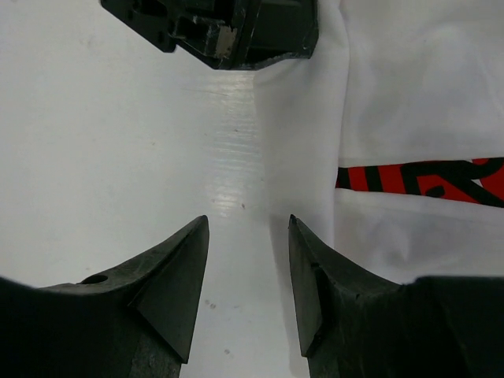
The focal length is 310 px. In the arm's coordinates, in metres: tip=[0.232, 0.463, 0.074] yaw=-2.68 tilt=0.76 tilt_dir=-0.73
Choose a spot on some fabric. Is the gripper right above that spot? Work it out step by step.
Fabric: pixel (398, 90)
Where the gripper would land: (279, 201)
Gap right in the image ≈ 0.066 m
Gap up in the image ≈ 0.066 m
Image right, in the arm's axes = (cos(yaw), sin(yaw)) = (cos(-2.68), sin(-2.68)) = (-0.895, -0.445)
Image up, in the arm's axes = (-sin(yaw), cos(yaw)) = (0.445, -0.895)
Move = gap right · image right + gap up · image up = 0.066 · (-0.895, -0.445) + 0.066 · (0.445, -0.895) = (-0.030, -0.088) m
Target = tip + move = (0.232, 0.463) + (-0.030, -0.088) = (0.202, 0.375) m
Length of the move = √((-0.030)² + (-0.088)²) = 0.093 m
Lined up (within 0.02 m)? 0.093 ≥ 0.02, so no
